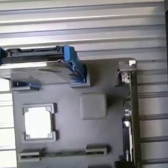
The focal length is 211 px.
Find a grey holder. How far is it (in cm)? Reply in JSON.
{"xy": [92, 105], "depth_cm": 22.3}
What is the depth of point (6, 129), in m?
0.37
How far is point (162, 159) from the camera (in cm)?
37.3
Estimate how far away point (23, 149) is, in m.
0.36
